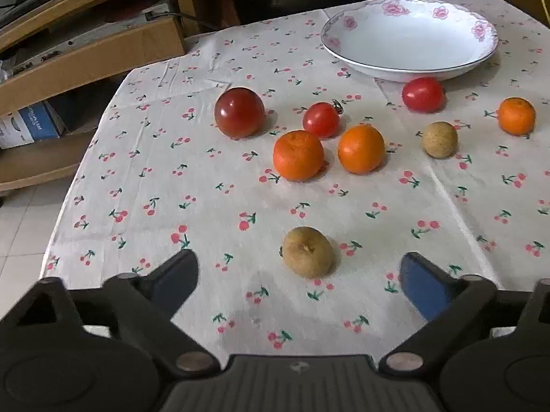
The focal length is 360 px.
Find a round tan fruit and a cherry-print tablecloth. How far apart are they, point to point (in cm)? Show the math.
Round tan fruit: at (440, 140), depth: about 23.3 cm
Cherry-print tablecloth: at (440, 204), depth: about 21.5 cm
Gap in the image plane: about 4.4 cm
Depth gap = 23.3 - 21.5 = 1.8 cm
Total distance = sqrt(gap in the image plane^2 + depth gap^2) = sqrt(4.4^2 + 1.8^2) = 4.8 cm
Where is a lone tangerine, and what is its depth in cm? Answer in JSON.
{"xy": [517, 116], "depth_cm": 23.3}
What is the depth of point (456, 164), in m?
0.237
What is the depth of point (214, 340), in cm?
17.3
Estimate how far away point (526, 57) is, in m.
0.319
